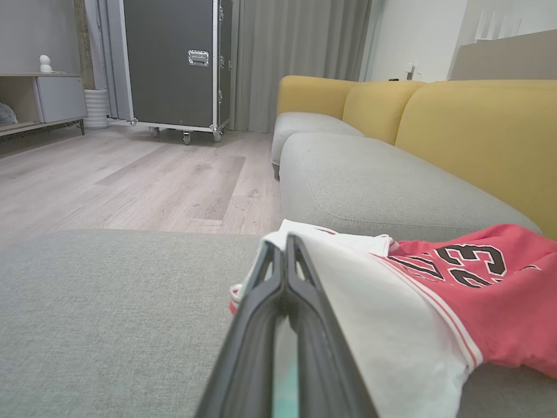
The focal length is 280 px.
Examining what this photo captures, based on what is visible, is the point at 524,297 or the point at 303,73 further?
the point at 303,73

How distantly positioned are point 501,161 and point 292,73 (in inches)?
113.68

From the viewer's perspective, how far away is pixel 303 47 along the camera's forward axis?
322.2 cm

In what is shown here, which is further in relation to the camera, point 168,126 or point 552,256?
point 168,126

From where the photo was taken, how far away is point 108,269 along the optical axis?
0.984ft

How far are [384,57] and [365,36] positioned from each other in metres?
0.803

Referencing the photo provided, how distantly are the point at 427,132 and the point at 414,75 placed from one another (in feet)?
3.378

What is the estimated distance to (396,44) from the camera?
238.8 cm

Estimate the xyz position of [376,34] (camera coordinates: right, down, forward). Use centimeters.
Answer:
(99.7, -176.4, 289.3)

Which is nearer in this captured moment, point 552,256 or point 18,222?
point 552,256

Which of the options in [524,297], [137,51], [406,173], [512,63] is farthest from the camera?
[137,51]

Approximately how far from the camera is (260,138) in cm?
311.5

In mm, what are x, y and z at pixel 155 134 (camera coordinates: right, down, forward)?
(-1142, -690, 2674)

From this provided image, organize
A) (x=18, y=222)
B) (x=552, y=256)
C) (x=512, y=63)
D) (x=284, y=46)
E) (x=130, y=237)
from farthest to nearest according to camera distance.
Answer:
(x=284, y=46) > (x=512, y=63) > (x=18, y=222) > (x=130, y=237) > (x=552, y=256)

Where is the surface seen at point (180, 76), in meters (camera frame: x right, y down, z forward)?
(-0.776, -1.049, 2.289)

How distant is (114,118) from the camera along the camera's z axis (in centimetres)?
338.3

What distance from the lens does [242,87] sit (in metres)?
3.351

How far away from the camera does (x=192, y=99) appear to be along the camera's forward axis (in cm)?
236.0

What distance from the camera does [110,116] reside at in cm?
336.9

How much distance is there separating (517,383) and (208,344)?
23.3 cm

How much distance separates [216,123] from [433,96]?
1.703 metres

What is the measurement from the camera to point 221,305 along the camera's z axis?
0.830 feet

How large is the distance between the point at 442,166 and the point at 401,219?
69.0 centimetres
